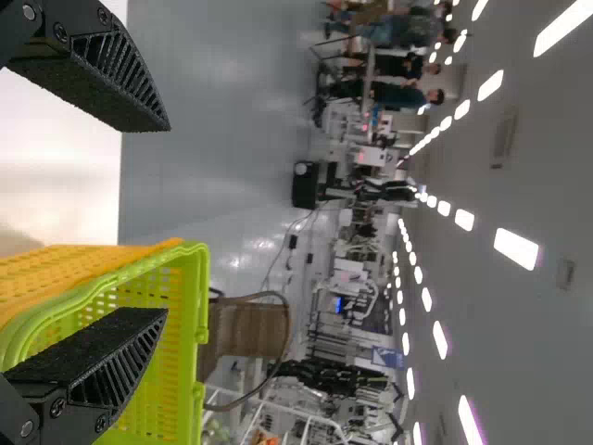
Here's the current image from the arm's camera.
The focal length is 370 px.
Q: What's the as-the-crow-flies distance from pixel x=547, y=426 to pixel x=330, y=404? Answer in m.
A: ~1.87 meters
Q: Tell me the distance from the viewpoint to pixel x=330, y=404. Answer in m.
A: ~3.66 meters
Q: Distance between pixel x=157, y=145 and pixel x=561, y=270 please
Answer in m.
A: ~3.32 meters
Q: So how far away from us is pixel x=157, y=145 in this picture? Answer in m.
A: ~1.84 meters
